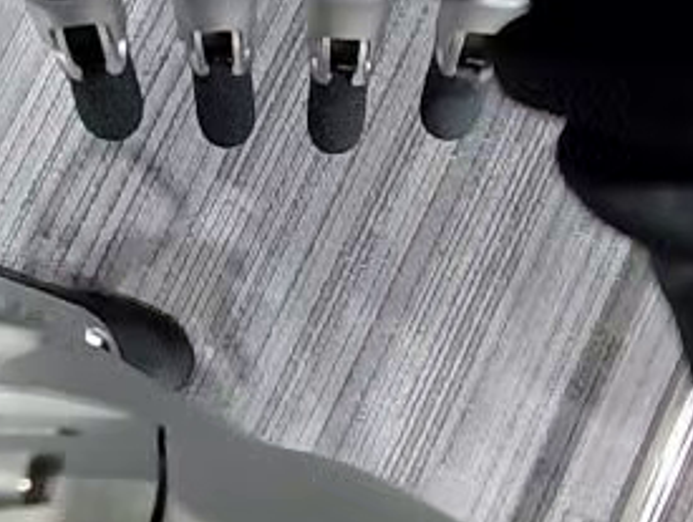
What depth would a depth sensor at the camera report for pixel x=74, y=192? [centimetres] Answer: 57.8
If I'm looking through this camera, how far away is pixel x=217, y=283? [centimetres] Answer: 61.5
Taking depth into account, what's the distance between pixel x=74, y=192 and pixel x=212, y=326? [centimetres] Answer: 14.6
